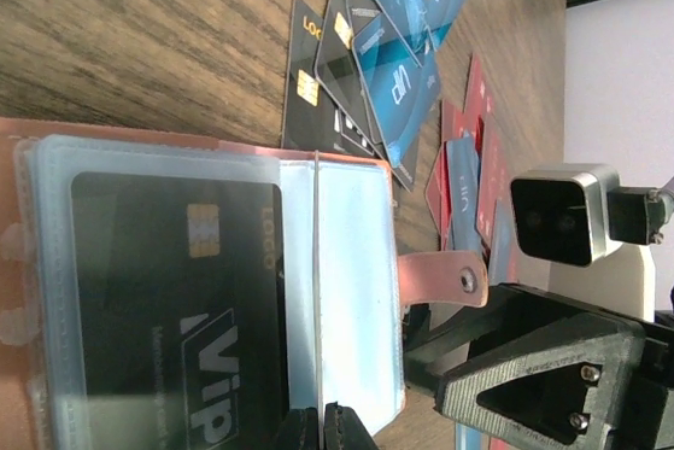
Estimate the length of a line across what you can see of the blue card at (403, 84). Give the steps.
Actual size ≈ 5.5 cm
Opposite edges: (380, 14), (419, 132)
Size in the image = √((419 − 380)² + (132 − 14)²) = 124 px
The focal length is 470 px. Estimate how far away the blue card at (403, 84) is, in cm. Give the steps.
Depth = focal length × actual size / size in the image = 470 × 5.5 / 124 = 20.8 cm
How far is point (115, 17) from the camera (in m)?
0.095
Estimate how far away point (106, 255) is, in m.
0.082
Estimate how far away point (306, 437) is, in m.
0.078
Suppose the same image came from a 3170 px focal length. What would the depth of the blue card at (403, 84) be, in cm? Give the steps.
Depth = focal length × actual size / size in the image = 3170 × 5.5 / 124 = 140.6 cm
